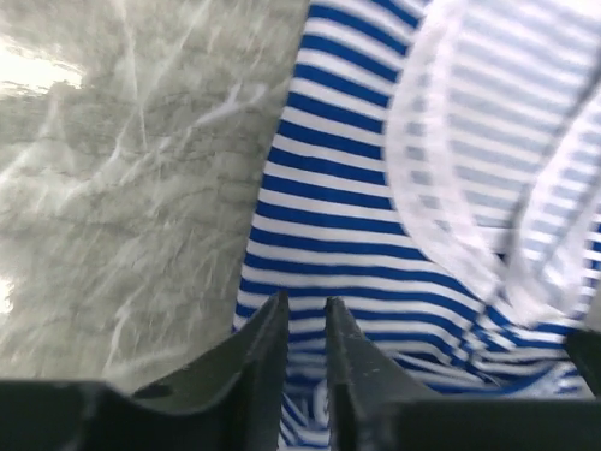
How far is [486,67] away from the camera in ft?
0.64

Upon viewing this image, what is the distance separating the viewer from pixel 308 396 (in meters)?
0.19

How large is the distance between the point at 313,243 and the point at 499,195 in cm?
9.7

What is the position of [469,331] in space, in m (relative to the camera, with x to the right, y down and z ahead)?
(0.077, 0.048, 0.208)

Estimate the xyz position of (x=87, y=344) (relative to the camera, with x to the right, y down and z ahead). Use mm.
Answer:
(-74, 41, 164)

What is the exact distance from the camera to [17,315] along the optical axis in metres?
0.15

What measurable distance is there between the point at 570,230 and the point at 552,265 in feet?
0.07

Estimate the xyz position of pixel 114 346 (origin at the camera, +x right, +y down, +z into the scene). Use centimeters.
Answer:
(-6.6, 4.3, 16.7)

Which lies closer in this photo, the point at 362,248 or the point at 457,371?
the point at 362,248

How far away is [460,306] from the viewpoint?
0.20m

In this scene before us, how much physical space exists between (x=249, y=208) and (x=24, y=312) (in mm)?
81

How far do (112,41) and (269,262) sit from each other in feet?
0.28

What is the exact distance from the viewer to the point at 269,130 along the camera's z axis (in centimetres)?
17.1

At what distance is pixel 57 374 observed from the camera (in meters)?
0.16

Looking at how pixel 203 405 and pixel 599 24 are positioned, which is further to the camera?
pixel 599 24

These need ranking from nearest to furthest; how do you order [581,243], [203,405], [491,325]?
[203,405], [491,325], [581,243]

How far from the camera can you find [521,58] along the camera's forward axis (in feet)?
0.66

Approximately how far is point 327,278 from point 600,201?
0.488 feet

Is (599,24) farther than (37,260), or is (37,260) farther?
(599,24)

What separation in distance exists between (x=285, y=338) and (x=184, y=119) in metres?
0.08

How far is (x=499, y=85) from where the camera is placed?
0.20 meters

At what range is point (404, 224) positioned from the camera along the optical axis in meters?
0.20

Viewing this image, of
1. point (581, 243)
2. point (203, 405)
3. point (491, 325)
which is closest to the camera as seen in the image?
point (203, 405)
